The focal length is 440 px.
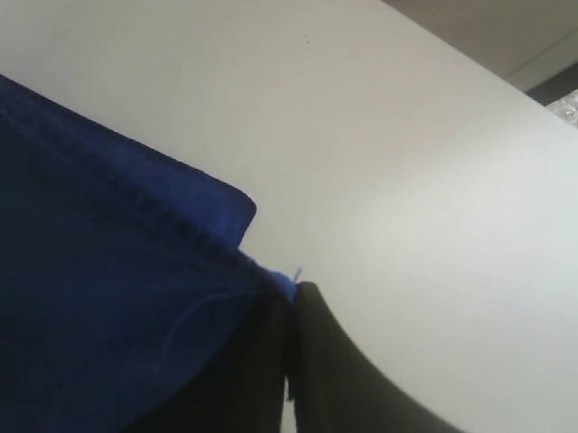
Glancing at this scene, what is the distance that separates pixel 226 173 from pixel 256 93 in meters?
0.079

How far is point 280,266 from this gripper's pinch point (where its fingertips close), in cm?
21.4

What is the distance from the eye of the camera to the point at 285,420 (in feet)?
0.988

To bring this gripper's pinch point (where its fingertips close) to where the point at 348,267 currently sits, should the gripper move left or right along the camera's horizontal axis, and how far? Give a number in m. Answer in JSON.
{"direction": "right", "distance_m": 0.048}

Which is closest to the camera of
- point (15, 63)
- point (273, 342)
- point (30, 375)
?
point (273, 342)

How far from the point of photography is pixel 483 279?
0.387m

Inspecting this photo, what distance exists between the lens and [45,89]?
31.8 centimetres

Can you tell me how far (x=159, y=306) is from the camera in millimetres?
289

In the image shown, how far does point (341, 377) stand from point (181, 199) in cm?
26.1

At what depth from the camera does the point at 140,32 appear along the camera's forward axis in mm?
356

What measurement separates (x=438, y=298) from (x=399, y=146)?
13.6 centimetres

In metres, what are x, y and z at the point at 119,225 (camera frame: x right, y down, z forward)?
(-0.113, 0.019, 0.300)

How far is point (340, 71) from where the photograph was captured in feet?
1.337

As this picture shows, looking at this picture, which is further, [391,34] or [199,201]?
[391,34]

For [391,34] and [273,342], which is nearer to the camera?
[273,342]

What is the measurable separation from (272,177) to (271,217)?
34 mm

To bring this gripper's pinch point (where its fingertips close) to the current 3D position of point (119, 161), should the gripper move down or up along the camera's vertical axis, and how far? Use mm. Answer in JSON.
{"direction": "up", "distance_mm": 57}

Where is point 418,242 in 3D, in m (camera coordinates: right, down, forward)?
(0.110, 0.038, 0.378)

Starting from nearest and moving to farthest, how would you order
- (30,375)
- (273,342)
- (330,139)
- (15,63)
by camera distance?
1. (273,342)
2. (30,375)
3. (15,63)
4. (330,139)

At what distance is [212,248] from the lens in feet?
1.017

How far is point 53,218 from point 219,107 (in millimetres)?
145

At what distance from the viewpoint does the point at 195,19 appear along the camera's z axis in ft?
1.236

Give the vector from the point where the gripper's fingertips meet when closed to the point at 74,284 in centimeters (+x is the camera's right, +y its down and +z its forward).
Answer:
(-13.3, 2.2, 16.0)

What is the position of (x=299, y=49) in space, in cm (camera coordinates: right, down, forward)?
(1.0, -13.3, 40.1)

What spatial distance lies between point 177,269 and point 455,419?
0.237 meters

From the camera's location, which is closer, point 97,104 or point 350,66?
point 97,104

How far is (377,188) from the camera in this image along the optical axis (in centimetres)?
38.2
